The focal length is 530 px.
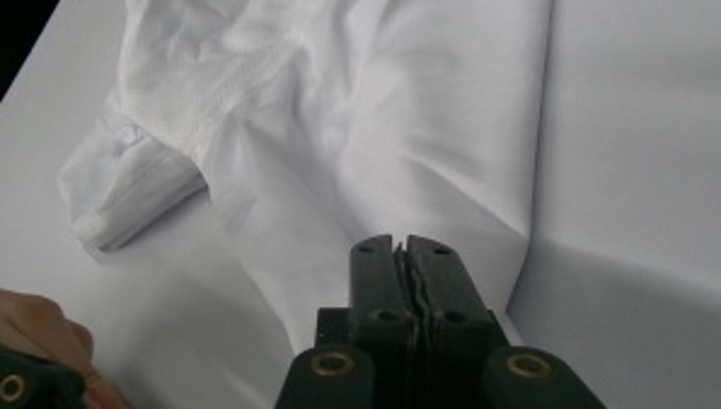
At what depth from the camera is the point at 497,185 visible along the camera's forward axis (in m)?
0.127

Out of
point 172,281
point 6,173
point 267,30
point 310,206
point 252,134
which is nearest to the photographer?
point 310,206

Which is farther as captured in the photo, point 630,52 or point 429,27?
point 429,27

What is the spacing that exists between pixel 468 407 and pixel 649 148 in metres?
0.082

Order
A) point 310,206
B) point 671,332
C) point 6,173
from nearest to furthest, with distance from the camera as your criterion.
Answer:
point 671,332 < point 310,206 < point 6,173

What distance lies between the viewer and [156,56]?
0.744 ft

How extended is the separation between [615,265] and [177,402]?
15.0 centimetres

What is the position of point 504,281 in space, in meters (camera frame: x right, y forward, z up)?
(0.032, 0.117, -0.017)

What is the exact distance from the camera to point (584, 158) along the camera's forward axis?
0.132 metres

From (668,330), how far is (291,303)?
95mm

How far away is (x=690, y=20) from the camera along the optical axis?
0.131 m

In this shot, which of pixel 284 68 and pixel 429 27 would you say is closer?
pixel 429 27

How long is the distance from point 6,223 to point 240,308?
0.278 metres

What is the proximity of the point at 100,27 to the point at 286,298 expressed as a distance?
345mm

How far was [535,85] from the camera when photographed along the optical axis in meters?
0.148

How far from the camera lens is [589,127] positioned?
0.441ft

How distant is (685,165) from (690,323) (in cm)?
3.5

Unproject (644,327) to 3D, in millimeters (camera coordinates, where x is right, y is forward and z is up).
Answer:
(59, 108, -26)

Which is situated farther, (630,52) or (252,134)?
(252,134)

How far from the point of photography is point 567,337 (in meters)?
0.116

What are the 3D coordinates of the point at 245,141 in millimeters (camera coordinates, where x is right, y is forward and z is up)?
(-42, 192, 23)

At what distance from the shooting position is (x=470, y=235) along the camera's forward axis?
0.391 feet

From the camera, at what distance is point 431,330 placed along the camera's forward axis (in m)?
0.076
